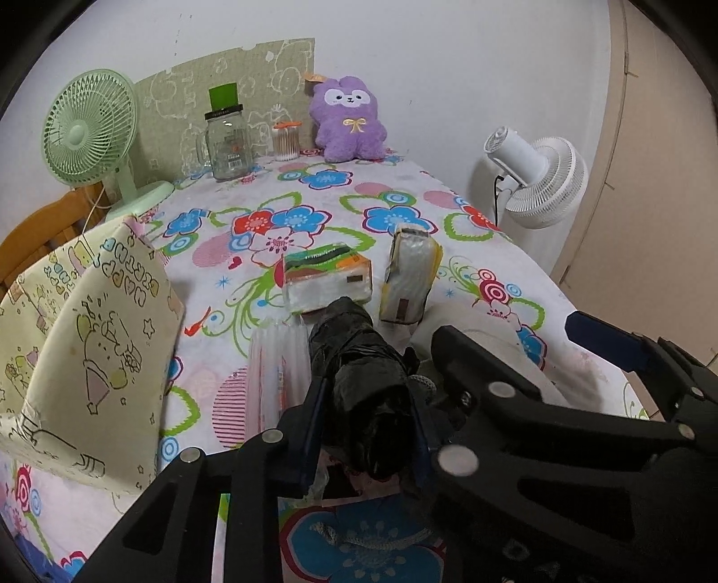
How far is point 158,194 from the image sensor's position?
0.393 m

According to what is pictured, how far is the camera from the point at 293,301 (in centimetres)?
16.1

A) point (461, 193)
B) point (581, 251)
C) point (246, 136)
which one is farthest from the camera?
point (581, 251)

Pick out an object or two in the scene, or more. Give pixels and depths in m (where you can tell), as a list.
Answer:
- floral-clothed table (404, 188): 0.365 m
- yellow fabric storage box (89, 341)

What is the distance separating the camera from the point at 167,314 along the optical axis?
0.168 m

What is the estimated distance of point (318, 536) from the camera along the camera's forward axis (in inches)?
3.91

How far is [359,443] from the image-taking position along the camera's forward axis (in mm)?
84

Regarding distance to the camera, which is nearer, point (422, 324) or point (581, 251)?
point (422, 324)

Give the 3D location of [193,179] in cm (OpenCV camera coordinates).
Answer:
(-35.9, -28.7, 45.9)

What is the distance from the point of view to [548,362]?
0.166 metres

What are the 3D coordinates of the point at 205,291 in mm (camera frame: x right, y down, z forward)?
(-138, -20, 216)

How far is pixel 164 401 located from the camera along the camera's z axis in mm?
144

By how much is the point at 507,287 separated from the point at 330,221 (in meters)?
0.195

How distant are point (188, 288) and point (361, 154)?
15.52 inches

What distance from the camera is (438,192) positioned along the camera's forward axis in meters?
0.361

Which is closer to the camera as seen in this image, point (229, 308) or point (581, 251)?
point (229, 308)

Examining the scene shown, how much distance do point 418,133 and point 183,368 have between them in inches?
27.54

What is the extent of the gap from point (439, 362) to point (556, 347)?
0.465 feet
